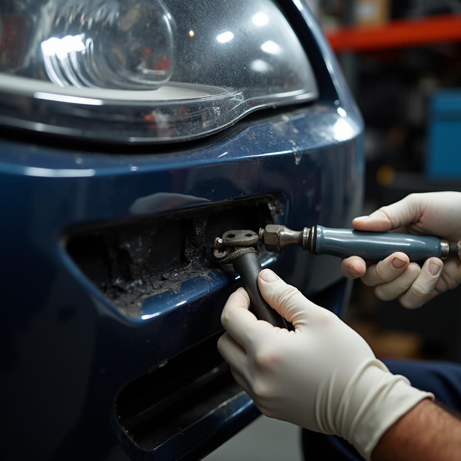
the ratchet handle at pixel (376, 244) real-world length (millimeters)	112
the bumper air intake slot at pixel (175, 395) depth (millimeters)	635
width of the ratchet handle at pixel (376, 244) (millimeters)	22
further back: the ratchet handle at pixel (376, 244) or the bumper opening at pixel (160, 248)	ratchet handle
